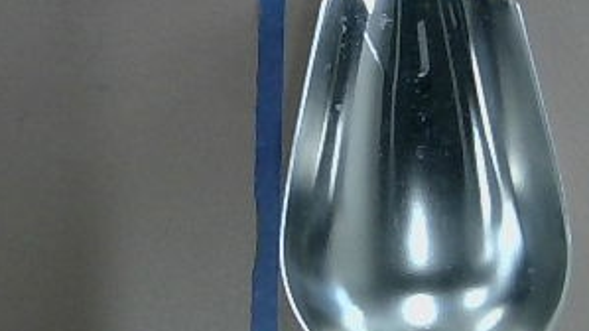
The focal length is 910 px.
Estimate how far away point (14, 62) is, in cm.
33.9
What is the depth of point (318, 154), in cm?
32.9
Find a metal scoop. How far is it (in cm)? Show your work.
Pixel: (424, 198)
Edges: (286, 293), (564, 293)
Size in pixels = 564 - 286 = 278 px
Physical size ~ 9.6 cm
Distance from the camera = focal length * physical size / size in pixels = 910 * 9.6 / 278 = 31.4 cm
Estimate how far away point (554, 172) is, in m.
0.33
